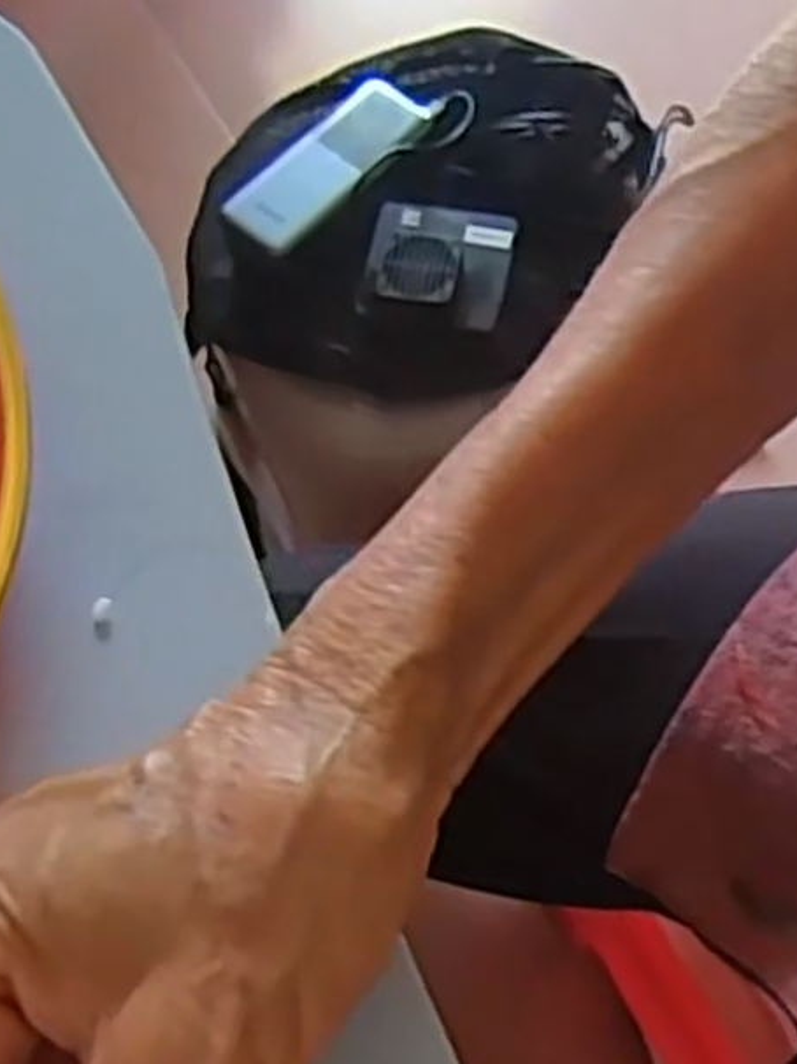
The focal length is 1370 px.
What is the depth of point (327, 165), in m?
0.763
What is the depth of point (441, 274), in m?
0.731
